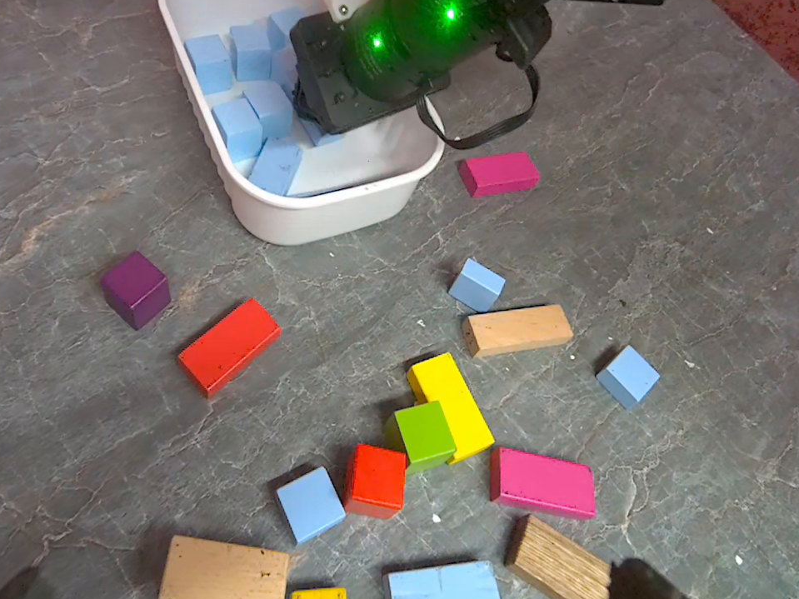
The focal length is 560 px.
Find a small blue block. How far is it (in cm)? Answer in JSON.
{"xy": [441, 598], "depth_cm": 29.9}
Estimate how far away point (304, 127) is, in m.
0.451
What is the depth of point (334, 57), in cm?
34.9
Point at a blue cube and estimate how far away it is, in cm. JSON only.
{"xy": [625, 376], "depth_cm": 38.7}
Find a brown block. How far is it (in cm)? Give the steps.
Location: (225, 581)
Edges: (164, 570), (285, 589)
Apparent size = √((285 − 164)² + (589 − 570)²) = 122 px
Actual size ≈ 5.9 cm
Depth = focal length × actual size ÷ apparent size = 560 × 5.9 ÷ 122 = 27.1 cm
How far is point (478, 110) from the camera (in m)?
0.524
